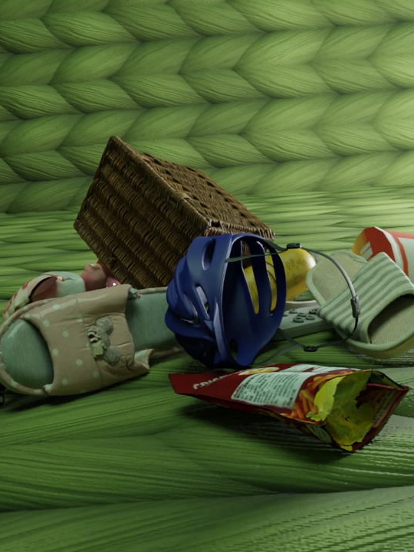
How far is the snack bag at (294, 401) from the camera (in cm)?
65.8
